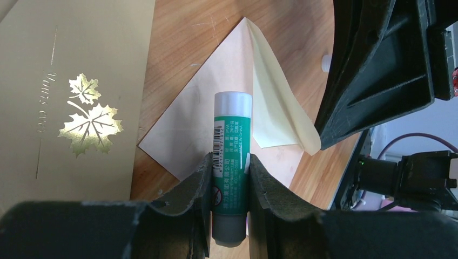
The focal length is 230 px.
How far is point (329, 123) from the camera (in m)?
0.164
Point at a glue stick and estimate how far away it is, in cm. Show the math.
Pixel: (233, 102)
Opposite edges: (212, 168), (248, 169)
Span in the image = √((248 − 212)² + (169 − 168)²) = 36 px
Physical span ≈ 1.8 cm
Distance from the camera = focal length × physical span / span in the image = 230 × 1.8 / 36 = 11.5 cm
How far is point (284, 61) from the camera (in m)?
0.212
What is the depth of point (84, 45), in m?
0.092
